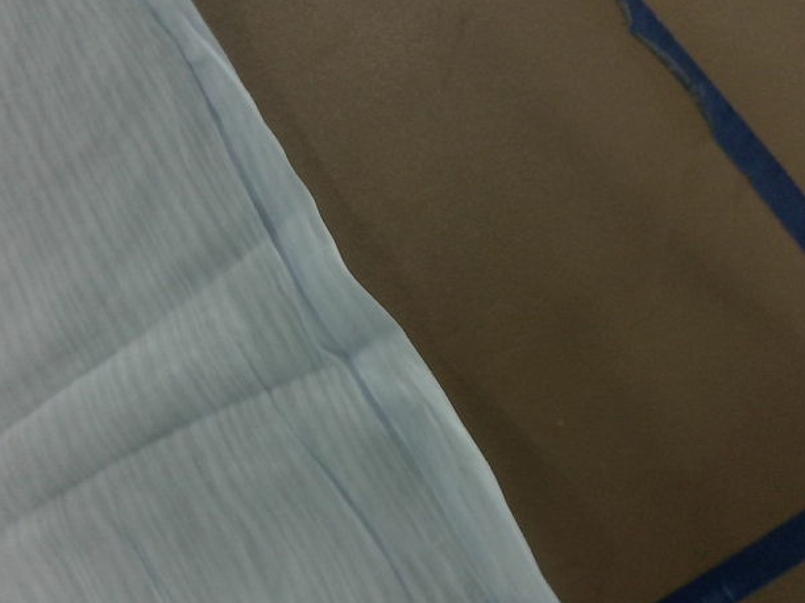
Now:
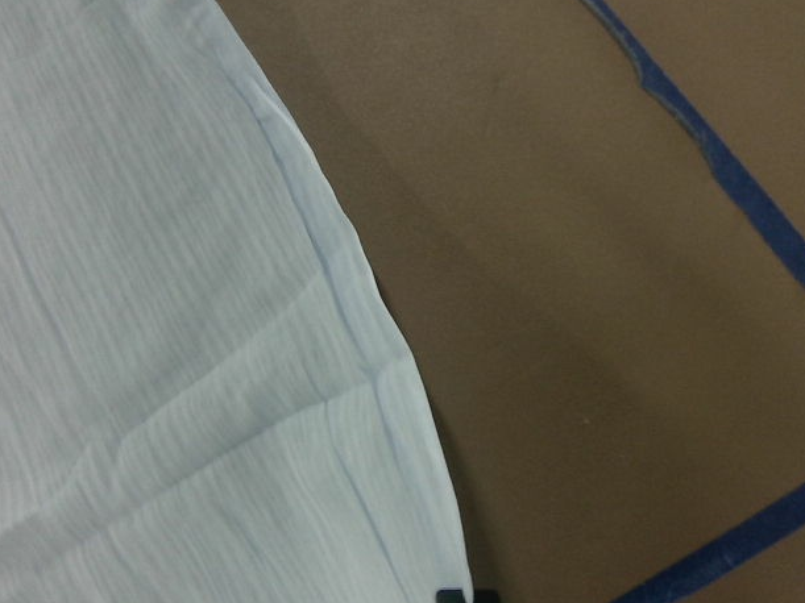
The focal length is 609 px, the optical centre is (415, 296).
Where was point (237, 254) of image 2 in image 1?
[148, 217]
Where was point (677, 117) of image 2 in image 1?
[672, 68]
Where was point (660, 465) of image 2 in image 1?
[648, 476]
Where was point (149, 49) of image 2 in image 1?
out of view
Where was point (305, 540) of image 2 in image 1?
[215, 566]
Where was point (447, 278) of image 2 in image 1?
[399, 250]
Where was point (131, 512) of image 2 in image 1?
[3, 529]
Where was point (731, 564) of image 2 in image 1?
[732, 597]
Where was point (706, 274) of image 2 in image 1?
[704, 250]
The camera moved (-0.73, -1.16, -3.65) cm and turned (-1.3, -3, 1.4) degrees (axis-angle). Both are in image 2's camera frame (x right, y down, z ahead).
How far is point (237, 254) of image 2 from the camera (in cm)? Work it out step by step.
In image 1: (148, 217)
Lens distortion: small
Corrected for the turn = (148, 217) rotated by (1.3, 3, -1.4) degrees = (182, 211)
Parallax in x = 182 − 237 = -55 px
Pixels from centre = 182 − 415 = -233 px
Depth = (focal length × move right − pixels from centre × move ahead) ÷ parallax = (609 × (-0.73) − (-233) × (-3.65)) ÷ (-55) = (-444.57 − 850.45) ÷ (-55) = -1295.02 ÷ (-55) = 23.5 cm
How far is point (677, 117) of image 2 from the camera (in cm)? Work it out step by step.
In image 1: (672, 68)
Lens distortion: small
Corrected for the turn = (672, 68) rotated by (1.3, 3, -1.4) degrees = (707, 40)
Parallax in y = 40 − 117 = -77 px
Pixels from centre = 40 − 296 = -256 px
Depth = (focal length × move down − pixels from centre × move ahead) ÷ parallax = (609 × (-1.16) − (-256) × (-3.65)) ÷ (-77) = (-706.44 − 934.4) ÷ (-77) = -1640.84 ÷ (-77) = 21.3 cm
